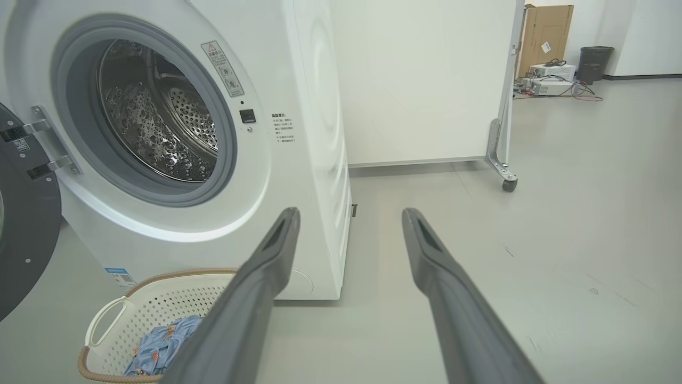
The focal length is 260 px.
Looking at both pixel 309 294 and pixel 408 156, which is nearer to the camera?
pixel 309 294

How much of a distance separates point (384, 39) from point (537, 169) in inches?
32.10

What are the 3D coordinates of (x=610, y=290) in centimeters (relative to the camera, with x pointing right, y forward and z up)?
(61.9, 56.4, -18.6)

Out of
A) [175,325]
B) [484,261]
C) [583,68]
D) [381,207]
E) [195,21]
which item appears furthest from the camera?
[583,68]

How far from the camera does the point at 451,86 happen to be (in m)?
0.957

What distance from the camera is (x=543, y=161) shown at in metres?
1.131

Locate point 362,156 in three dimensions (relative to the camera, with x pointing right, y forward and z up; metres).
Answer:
(0.095, 1.118, 0.228)

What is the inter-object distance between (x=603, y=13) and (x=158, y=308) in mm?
3908

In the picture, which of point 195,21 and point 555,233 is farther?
point 555,233

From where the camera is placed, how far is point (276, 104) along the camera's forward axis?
0.390m

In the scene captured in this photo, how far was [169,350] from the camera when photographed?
0.504 metres

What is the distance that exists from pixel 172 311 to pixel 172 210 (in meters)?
0.266

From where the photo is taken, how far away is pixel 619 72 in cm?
221.1

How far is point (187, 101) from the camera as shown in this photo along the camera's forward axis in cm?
74.3

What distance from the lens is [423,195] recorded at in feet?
3.316

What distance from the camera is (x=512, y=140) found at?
1368mm

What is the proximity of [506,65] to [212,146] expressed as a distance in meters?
1.027

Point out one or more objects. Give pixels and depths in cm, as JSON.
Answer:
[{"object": "brown cardboard box", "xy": [549, 26], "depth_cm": 235.0}, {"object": "white partition panel", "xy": [420, 79], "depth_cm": 95.1}, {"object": "metal castor leg", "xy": [501, 165], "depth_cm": 102.6}, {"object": "dark round bin", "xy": [593, 61], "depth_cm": 224.3}, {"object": "smooth pale grey floor", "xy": [586, 223], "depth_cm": 76.0}]
